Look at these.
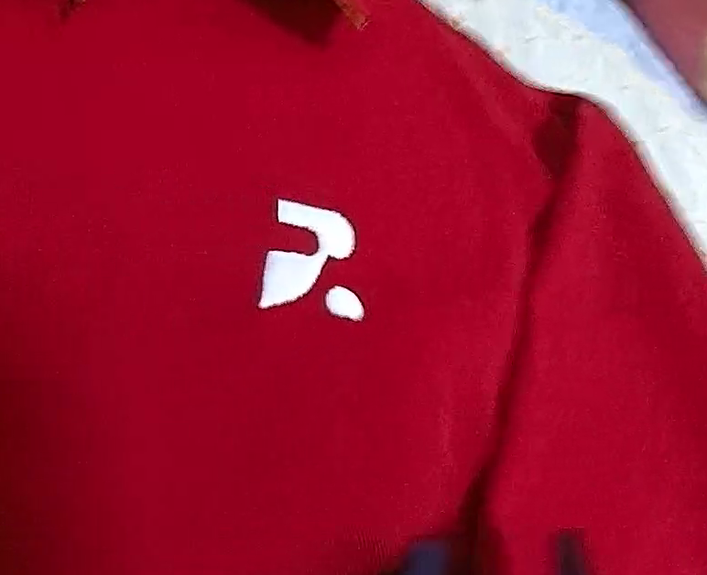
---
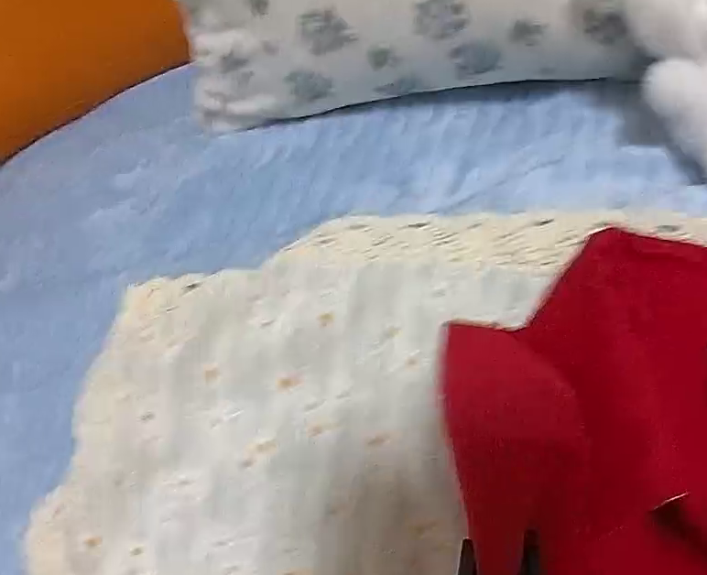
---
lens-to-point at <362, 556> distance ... 21.4 centimetres
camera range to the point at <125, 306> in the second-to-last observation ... 10.8 centimetres
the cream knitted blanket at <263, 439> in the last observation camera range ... 25.6 centimetres
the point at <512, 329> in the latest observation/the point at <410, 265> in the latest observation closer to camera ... the point at <512, 329> in the latest observation
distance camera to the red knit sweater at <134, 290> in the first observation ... 11.1 centimetres
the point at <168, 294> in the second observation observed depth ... 33.4 centimetres
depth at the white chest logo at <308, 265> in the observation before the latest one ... 13.6 centimetres
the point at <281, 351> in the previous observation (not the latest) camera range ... 12.1 centimetres
